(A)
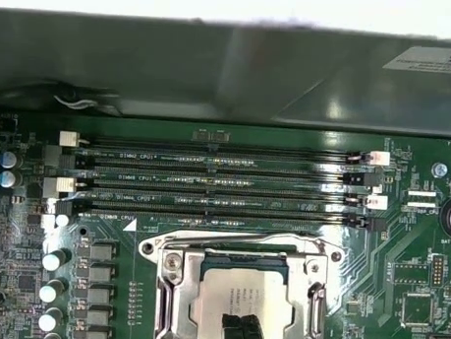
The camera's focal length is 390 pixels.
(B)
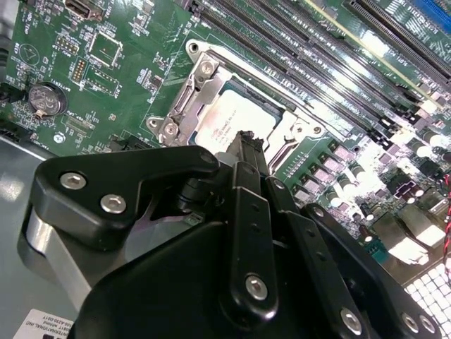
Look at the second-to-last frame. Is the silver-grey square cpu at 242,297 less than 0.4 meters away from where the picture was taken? yes
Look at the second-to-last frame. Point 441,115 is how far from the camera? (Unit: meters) The camera is 0.156 meters from point 441,115.
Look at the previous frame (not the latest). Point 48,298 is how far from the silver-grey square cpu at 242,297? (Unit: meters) Somewhere around 0.091 meters.
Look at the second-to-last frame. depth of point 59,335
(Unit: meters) 0.185 meters from the camera.
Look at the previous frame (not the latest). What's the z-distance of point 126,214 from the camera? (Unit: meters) Depth: 0.189 meters.
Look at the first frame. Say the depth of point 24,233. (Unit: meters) The camera is 0.185 meters from point 24,233.
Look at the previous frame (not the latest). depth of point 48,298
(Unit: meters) 0.178 meters or so.
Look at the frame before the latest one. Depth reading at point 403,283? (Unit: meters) The camera is 0.199 meters from point 403,283.
